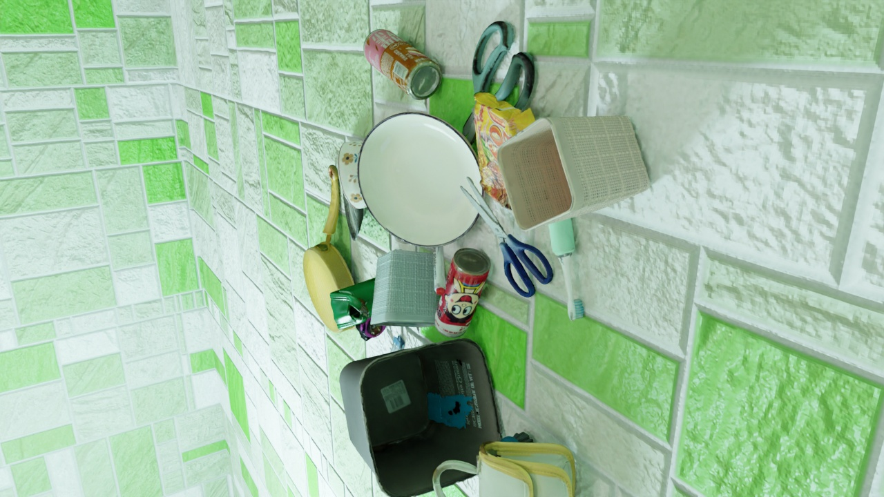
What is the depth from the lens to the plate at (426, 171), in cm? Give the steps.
Opposite edges: (418, 112), (419, 246)
Physical size across the view: about 18.5 cm
Size in the image = sqrt((419 - 418)^2 + (246 - 112)^2) = 134 px
Focal length: about 630 px
Depth = focal length * physical size / size in the image = 630 * 18.5 / 134 = 87.0 cm
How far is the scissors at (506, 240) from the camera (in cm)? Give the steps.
Opposite edges: (466, 177), (548, 283)
Physical size across the view: about 16.9 cm
Size in the image = sqrt((548 - 466)^2 + (283 - 177)^2) = 134 px
Depth = focal length * physical size / size in the image = 630 * 16.9 / 134 = 79.5 cm
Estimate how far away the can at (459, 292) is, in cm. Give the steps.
Opposite edges: (475, 248), (448, 336)
Physical size across the view: about 13.1 cm
Size in the image = sqrt((475 - 448)^2 + (336 - 248)^2) = 92 px
Depth = focal length * physical size / size in the image = 630 * 13.1 / 92 = 89.7 cm
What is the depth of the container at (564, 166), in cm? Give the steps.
Opposite edges: (504, 183), (640, 146)
Physical size across the view: about 13.7 cm
Size in the image = sqrt((640 - 504)^2 + (183 - 146)^2) = 141 px
Depth = focal length * physical size / size in the image = 630 * 13.7 / 141 = 61.2 cm
